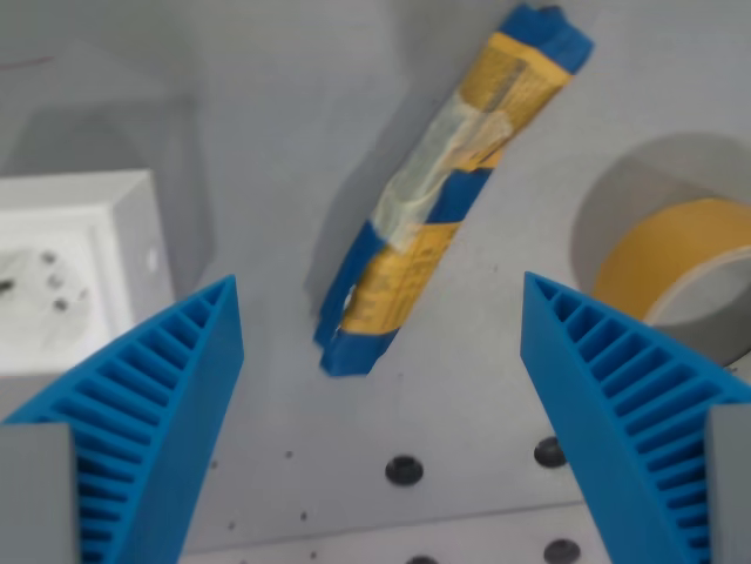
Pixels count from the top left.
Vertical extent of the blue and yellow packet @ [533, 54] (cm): 3.7
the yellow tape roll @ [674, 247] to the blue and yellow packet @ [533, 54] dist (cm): 8.9
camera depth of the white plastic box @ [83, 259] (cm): 24.3
